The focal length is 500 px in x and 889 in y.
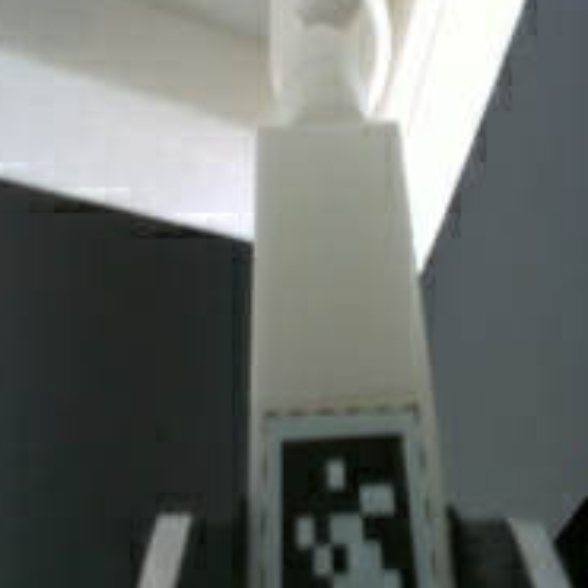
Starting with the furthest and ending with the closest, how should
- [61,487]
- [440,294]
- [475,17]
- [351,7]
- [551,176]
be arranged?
[61,487]
[440,294]
[551,176]
[351,7]
[475,17]

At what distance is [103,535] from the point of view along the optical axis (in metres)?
0.323

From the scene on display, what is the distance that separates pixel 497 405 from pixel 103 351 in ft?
0.662

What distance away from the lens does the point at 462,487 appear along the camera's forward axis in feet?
1.006

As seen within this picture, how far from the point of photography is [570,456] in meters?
0.293

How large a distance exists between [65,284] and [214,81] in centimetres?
10.6

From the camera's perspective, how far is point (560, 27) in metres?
0.166

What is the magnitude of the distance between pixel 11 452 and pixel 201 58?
0.197 meters

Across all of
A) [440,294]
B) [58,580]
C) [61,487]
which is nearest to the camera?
[440,294]

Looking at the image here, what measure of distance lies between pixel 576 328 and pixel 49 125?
23.0 cm

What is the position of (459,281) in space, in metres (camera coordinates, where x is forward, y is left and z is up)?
(0.222, -0.074, 0.003)

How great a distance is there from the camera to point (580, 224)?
20.8 cm

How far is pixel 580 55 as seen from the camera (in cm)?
17.2

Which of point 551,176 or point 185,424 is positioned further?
point 185,424

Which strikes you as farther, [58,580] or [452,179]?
[58,580]

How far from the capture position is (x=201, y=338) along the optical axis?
0.237 metres

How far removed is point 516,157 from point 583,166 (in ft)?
0.093

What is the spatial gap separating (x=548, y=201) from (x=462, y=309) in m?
0.046

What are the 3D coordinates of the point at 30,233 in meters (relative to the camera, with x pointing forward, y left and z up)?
(0.206, 0.105, 0.014)

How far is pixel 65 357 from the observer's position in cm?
24.2

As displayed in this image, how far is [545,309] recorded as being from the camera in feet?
0.763

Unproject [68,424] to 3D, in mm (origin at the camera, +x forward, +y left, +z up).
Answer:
(266, 117, -38)
